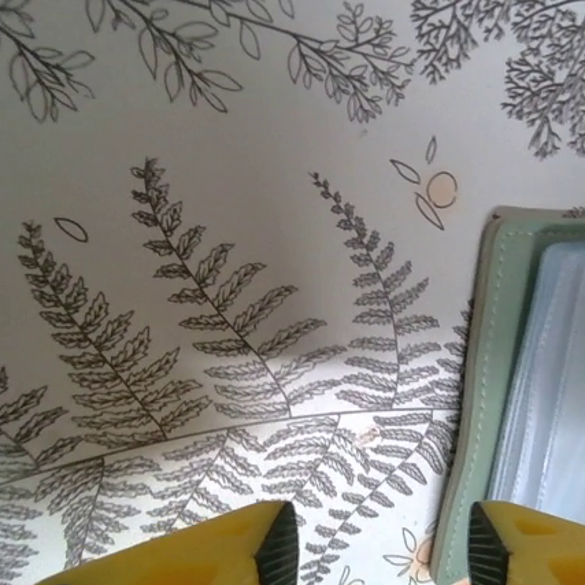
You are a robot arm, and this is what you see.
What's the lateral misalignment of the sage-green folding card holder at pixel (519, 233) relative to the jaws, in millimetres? Right by 32 mm
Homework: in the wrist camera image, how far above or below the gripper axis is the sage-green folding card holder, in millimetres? Up by 38 mm
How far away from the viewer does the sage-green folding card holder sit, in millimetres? 123 mm
